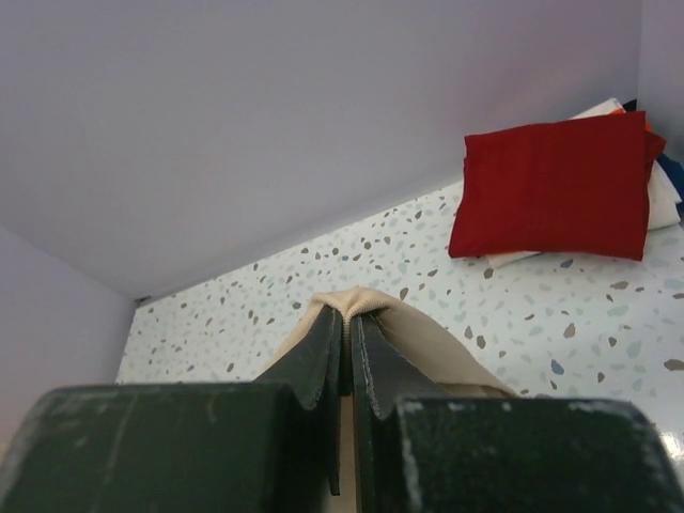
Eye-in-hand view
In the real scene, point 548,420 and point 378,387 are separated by 4.6 centimetres, point to point.
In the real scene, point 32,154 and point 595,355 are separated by 93.0 centimetres, point to point.
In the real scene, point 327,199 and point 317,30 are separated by 32.3 centimetres, point to point.
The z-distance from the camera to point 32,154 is 71.8 centimetres.
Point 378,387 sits 7.6 centimetres from the camera.
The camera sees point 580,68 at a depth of 64.8 centimetres.
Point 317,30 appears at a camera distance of 58.4 centimetres.
